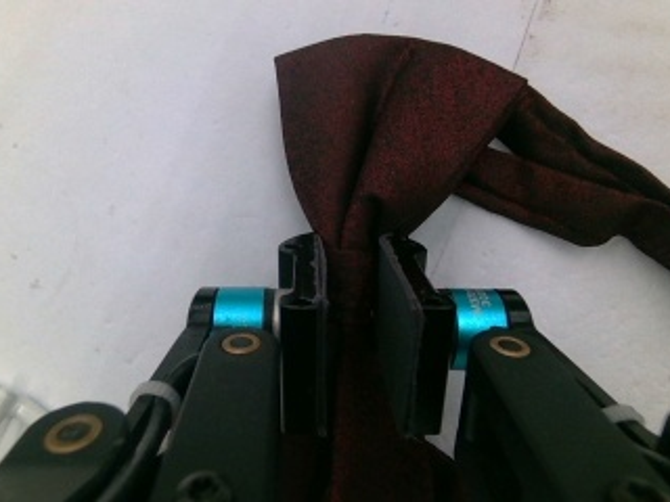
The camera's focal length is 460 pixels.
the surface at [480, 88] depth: 9 cm
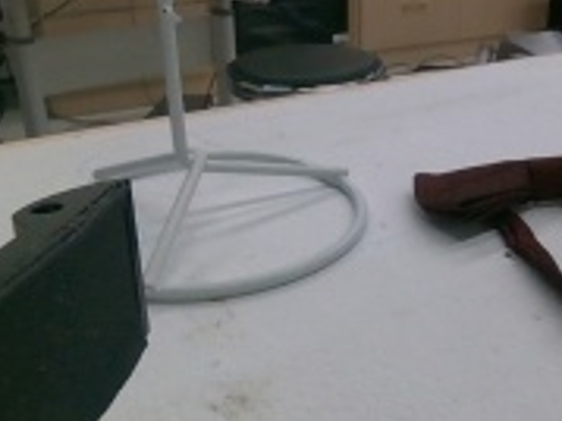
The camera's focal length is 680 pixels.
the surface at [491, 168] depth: 31 cm
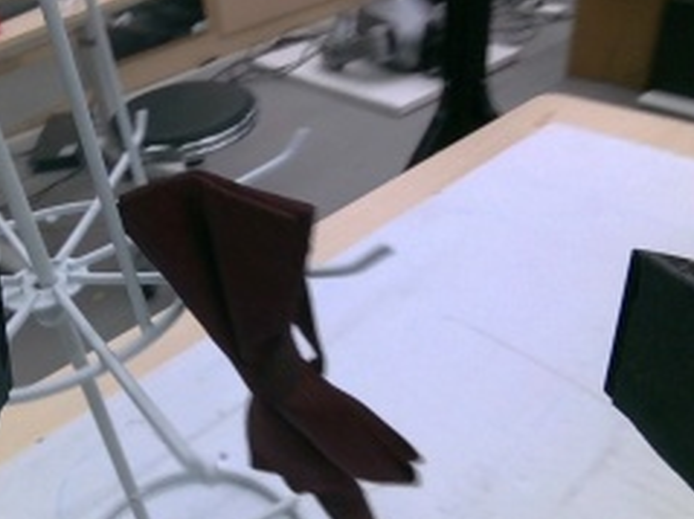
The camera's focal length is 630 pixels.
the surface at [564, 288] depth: 49 cm
